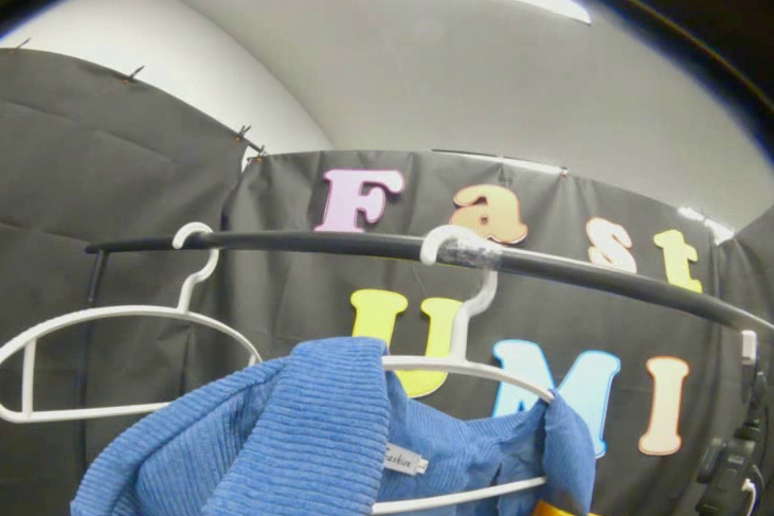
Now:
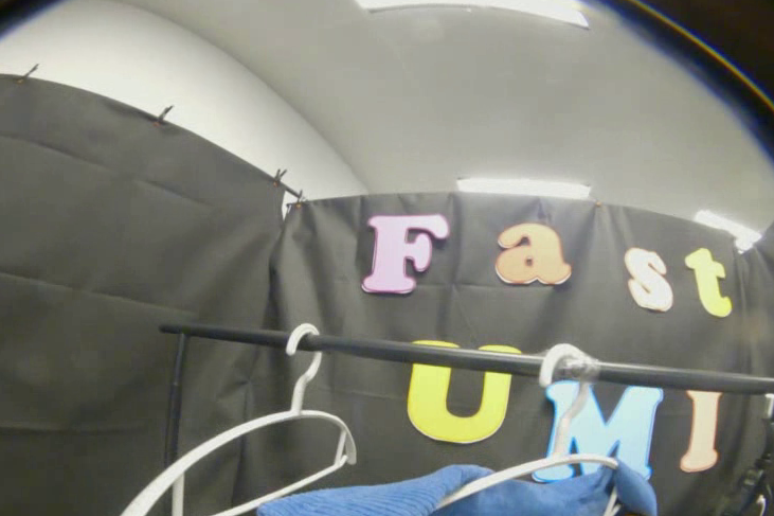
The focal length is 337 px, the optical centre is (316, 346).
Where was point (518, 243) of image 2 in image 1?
[474, 201]
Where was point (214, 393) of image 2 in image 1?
[154, 336]
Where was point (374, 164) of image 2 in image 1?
[348, 130]
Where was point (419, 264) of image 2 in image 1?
[371, 215]
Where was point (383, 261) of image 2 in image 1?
[335, 211]
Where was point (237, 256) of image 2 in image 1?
[190, 204]
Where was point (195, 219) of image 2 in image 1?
[151, 167]
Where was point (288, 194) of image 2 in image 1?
[250, 149]
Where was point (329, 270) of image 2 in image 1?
[281, 219]
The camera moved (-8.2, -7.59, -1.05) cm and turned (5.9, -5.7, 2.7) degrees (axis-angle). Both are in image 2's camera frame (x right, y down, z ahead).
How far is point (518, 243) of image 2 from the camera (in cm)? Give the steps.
Match in image 1: (474, 201)
Lens distortion: too large to triangulate
Depth: about 89.7 cm
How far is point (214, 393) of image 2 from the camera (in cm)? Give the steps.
Match in image 1: (154, 336)
Lens distortion: too large to triangulate
Depth: about 104.6 cm
